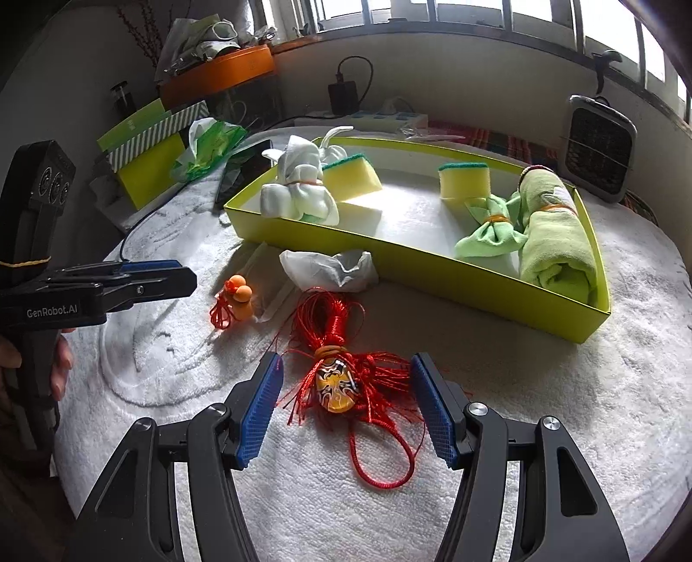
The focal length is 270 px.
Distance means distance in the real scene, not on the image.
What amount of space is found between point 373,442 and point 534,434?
73 millimetres

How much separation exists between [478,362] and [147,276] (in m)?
0.190

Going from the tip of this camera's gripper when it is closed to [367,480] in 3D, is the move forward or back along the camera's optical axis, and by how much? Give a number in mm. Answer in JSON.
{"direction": "back", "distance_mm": 32}

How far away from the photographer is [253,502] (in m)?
0.093

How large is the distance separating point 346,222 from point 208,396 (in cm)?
15.7

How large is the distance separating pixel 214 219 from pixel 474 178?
257mm

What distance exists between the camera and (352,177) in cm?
18.7

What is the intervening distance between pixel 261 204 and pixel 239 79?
18.31 inches

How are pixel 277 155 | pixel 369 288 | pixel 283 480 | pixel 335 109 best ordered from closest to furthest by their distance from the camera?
1. pixel 283 480
2. pixel 369 288
3. pixel 277 155
4. pixel 335 109

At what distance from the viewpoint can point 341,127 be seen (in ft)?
0.730

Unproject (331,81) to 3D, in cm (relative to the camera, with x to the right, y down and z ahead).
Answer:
(-2.8, -47.2, 46.4)

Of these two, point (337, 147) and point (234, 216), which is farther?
point (337, 147)

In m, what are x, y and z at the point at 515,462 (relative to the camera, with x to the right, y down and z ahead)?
(0.082, 0.082, 0.087)

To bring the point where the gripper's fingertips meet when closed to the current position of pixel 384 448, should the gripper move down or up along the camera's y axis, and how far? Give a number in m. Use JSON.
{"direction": "down", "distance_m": 0.037}

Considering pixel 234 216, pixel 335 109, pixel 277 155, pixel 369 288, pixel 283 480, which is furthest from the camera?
pixel 335 109

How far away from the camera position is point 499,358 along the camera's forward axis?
123 mm

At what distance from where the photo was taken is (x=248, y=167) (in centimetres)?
30.5

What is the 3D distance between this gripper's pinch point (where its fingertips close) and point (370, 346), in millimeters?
20

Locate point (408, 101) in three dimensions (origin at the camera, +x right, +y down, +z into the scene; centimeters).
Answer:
(12.9, -37.7, 42.4)

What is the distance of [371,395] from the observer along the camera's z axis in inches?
4.62

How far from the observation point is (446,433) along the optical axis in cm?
6.9

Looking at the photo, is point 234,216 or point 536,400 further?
point 234,216

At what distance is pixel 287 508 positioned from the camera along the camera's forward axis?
0.298ft

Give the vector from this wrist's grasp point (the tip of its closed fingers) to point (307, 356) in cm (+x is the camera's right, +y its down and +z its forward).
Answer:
(-2.1, 0.0, 1.5)

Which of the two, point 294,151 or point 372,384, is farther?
point 294,151

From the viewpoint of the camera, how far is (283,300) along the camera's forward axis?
6.72 inches

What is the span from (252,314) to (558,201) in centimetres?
22.1
